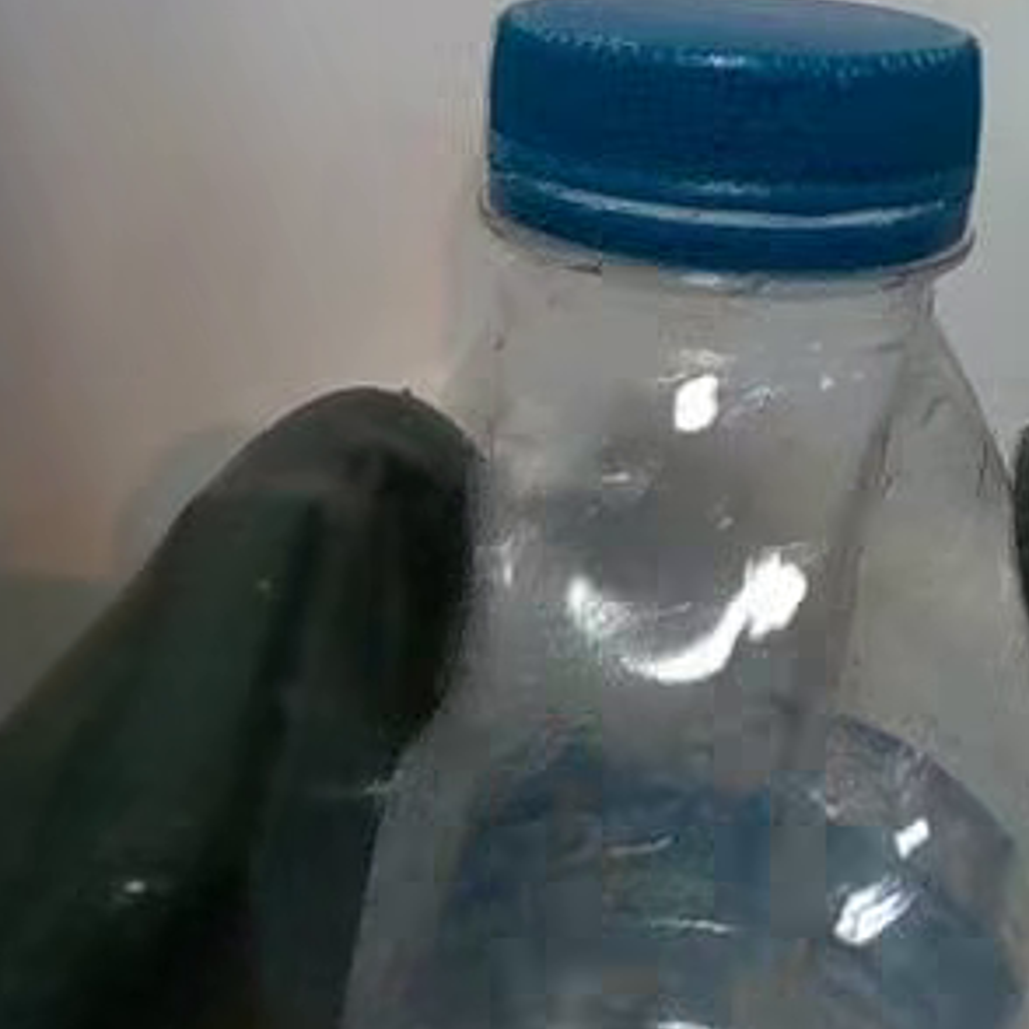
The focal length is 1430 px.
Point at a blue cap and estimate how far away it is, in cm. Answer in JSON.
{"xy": [733, 120], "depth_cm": 8.1}
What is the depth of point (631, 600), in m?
0.10
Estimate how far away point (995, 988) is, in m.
0.11
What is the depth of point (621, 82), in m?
0.08
